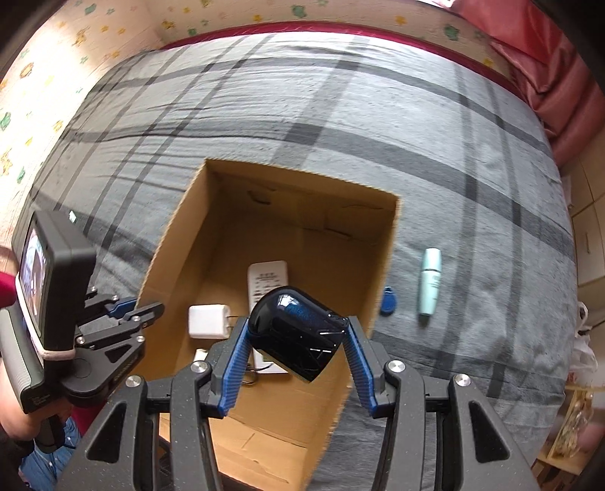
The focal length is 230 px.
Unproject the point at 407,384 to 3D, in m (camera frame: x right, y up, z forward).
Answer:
(0.036, -0.041, 0.064)

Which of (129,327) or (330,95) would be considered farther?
(330,95)

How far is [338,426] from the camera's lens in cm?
23.1

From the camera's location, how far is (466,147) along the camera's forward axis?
32.4 centimetres

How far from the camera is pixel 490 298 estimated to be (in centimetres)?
24.9

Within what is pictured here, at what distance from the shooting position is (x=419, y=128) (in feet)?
1.131

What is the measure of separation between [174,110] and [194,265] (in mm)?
484

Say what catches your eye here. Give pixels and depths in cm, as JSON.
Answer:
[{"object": "open cardboard box", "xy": [382, 272], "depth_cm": 18.4}, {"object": "pale green tube", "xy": [430, 281], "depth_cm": 25.5}, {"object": "glossy black case", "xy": [299, 332], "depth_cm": 9.4}, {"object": "blue key fob", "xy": [390, 300], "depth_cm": 27.0}]

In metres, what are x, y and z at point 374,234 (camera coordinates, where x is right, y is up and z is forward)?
(0.091, 0.032, 0.267)

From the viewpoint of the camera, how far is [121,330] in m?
0.143

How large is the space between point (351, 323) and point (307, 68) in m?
0.599

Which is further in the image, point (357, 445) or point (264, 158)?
point (264, 158)

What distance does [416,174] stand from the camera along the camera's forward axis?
12.49 inches

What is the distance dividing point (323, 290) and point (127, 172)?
1.644ft

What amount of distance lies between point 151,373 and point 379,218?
0.321 meters

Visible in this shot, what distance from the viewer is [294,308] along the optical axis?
3.92 inches

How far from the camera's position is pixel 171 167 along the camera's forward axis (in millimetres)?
385
